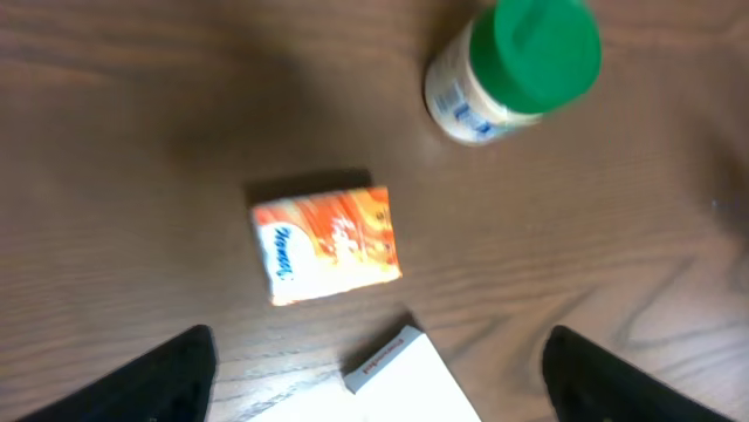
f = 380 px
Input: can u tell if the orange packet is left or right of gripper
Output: left
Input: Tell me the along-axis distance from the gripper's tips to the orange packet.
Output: 10.0 centimeters
